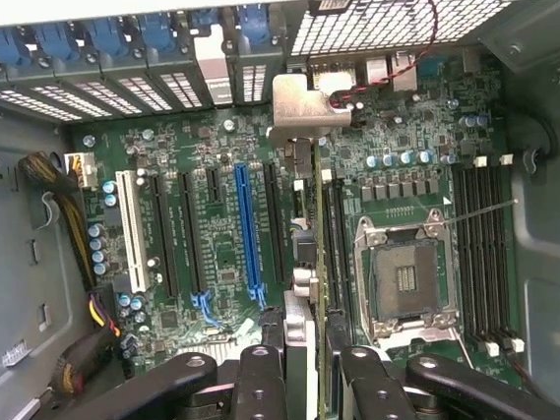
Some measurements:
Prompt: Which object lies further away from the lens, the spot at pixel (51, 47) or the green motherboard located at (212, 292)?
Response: The green motherboard located at (212, 292)

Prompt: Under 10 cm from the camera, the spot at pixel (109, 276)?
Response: Nope

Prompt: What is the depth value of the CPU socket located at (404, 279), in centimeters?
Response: 29.7 cm

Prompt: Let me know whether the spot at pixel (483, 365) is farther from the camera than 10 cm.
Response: Yep

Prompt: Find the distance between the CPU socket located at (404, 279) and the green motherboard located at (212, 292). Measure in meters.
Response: 0.146 m

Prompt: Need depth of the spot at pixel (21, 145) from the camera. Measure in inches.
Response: 8.6 in

